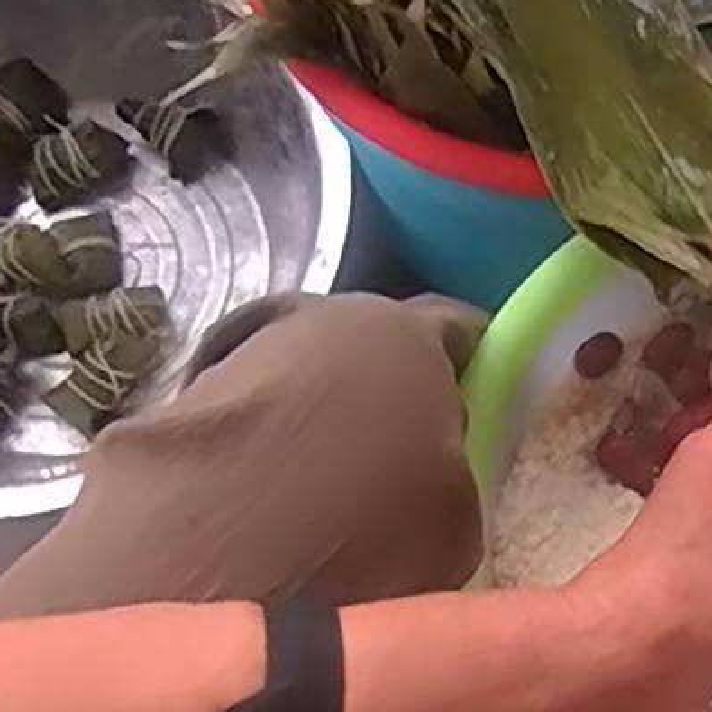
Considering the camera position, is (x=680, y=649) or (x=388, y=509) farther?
(x=388, y=509)

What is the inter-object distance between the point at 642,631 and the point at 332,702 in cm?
9.1

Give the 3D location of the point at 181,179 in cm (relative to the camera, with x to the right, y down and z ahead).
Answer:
(-15.3, -15.9, 96.6)

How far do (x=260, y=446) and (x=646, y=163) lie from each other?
0.277 metres

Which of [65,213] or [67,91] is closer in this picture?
[65,213]

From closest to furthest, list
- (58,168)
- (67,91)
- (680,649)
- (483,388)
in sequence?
(680,649) → (483,388) → (58,168) → (67,91)

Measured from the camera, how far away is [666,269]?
47.7 cm

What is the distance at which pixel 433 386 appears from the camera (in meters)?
0.374

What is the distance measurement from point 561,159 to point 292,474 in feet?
0.804

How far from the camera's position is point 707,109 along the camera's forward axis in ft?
1.777

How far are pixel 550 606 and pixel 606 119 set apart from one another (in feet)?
1.045

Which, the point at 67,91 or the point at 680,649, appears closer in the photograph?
the point at 680,649

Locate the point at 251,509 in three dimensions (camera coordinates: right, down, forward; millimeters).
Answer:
(-33, 49, 351)

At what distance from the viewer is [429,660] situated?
12.15 inches

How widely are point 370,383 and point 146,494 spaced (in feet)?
0.269

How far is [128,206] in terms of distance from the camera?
3.194 feet

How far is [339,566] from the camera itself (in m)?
0.354

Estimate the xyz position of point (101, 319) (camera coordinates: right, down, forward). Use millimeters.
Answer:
(-200, -30, 877)

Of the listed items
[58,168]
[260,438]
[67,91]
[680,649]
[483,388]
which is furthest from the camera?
[67,91]

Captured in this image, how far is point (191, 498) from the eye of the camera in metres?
0.355

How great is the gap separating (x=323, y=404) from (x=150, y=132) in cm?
66.4

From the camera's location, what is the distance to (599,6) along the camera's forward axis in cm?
62.1

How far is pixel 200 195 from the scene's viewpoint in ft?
3.156
